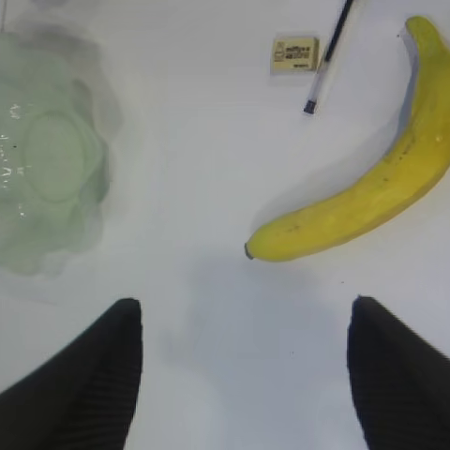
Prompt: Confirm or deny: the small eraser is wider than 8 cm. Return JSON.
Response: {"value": false}

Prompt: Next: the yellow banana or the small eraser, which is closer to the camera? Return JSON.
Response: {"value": "yellow banana"}

